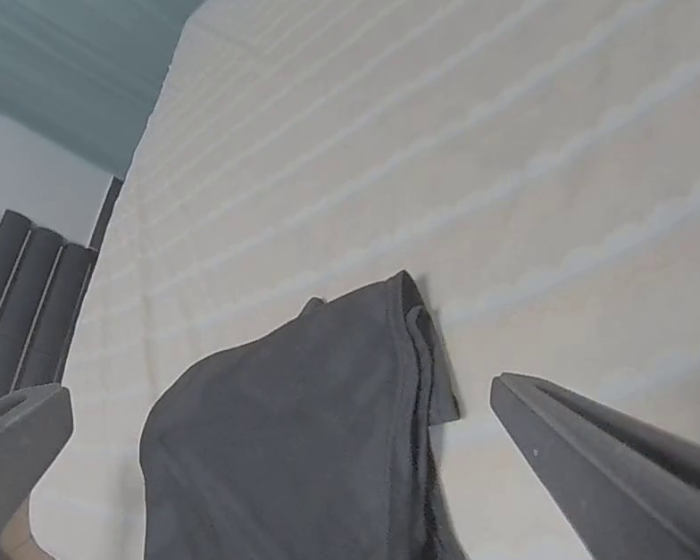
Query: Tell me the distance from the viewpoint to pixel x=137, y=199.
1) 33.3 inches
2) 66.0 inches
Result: 1
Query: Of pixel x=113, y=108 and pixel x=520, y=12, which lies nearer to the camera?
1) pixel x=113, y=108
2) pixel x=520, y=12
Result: 2
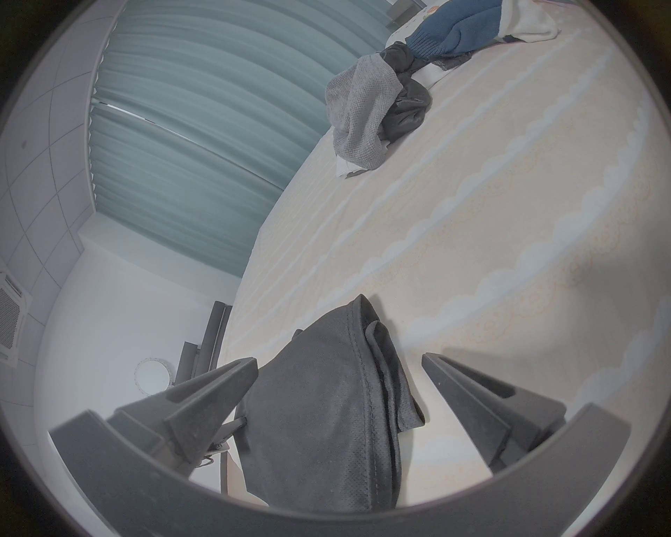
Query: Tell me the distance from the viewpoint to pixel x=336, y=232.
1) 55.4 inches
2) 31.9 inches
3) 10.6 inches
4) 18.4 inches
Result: 3
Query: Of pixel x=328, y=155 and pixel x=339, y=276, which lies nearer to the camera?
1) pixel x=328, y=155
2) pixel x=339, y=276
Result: 2
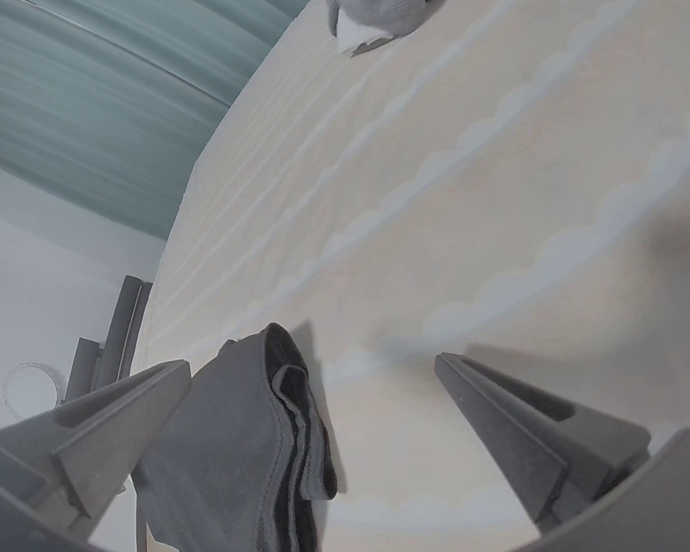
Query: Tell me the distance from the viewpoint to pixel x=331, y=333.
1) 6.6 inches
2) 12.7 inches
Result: 1
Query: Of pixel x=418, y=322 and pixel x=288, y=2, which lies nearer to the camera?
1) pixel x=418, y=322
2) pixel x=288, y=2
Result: 1
